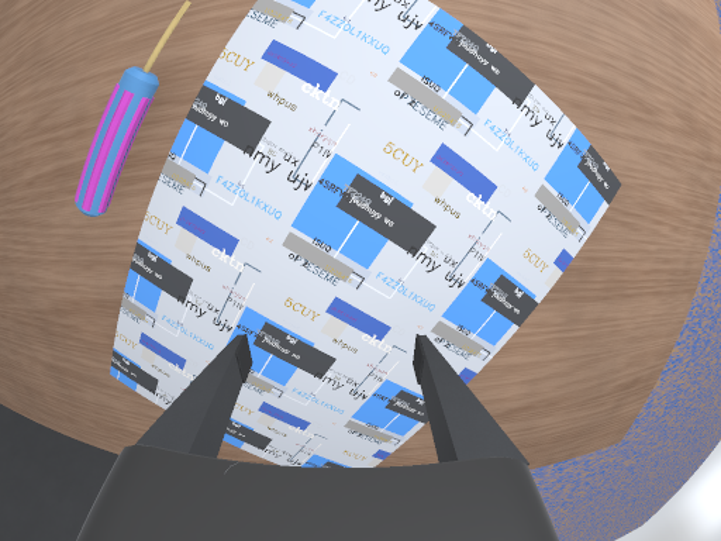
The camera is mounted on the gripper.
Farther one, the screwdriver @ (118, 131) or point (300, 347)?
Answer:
Point (300, 347) is deeper.
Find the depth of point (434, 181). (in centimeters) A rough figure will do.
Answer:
About 14cm.
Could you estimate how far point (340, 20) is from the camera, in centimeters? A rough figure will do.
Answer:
Close to 11cm.
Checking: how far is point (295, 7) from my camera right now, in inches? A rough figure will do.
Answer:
The camera is 4in from point (295, 7).
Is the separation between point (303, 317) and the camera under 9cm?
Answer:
No
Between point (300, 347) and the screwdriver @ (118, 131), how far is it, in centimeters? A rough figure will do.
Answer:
About 15cm apart.
